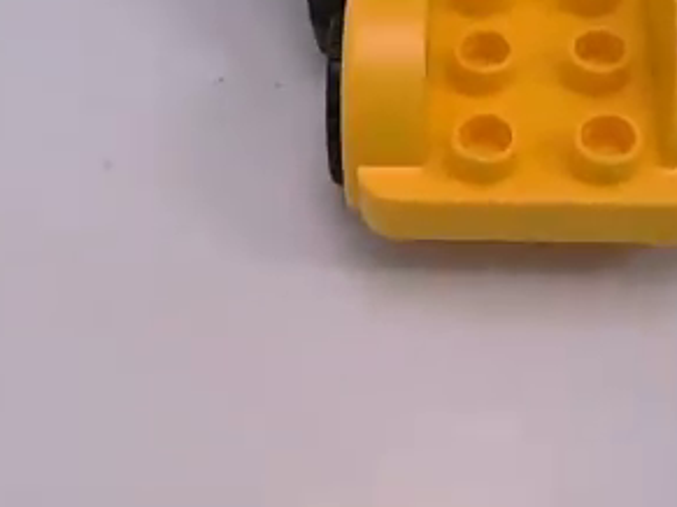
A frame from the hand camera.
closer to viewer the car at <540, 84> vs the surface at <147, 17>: The car at <540, 84>
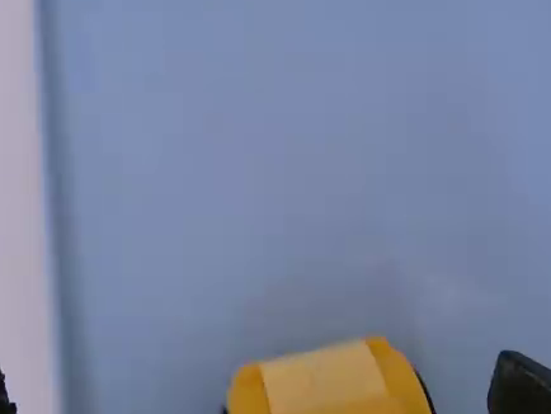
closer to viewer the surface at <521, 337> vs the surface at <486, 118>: The surface at <521, 337>
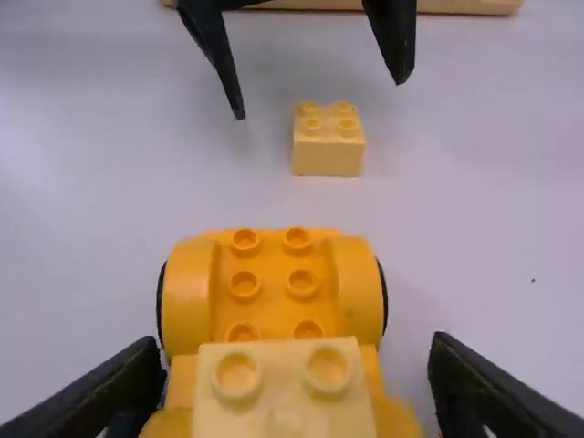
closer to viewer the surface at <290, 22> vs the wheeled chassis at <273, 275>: The wheeled chassis at <273, 275>
